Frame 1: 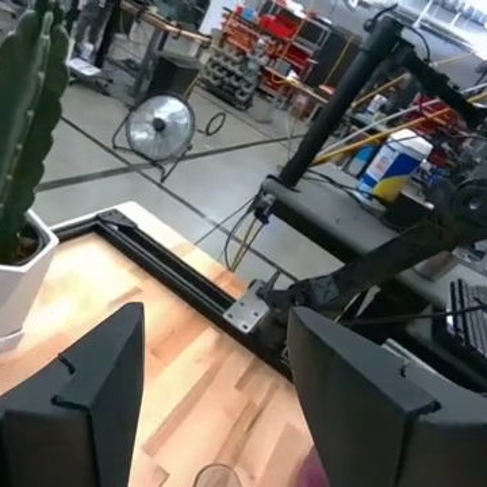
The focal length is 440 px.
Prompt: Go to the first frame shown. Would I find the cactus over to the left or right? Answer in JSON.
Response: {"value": "left"}

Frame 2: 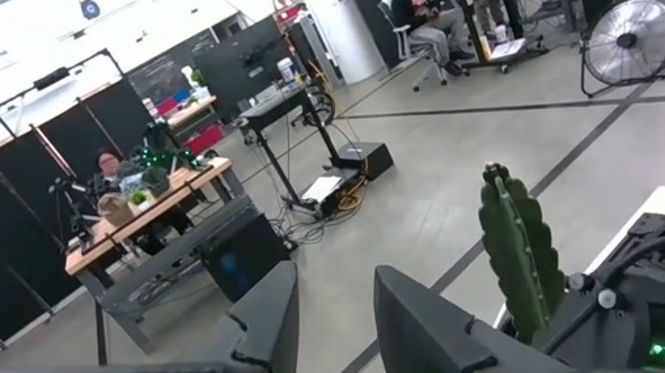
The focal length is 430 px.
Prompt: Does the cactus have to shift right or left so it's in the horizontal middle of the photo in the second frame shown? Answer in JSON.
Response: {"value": "left"}

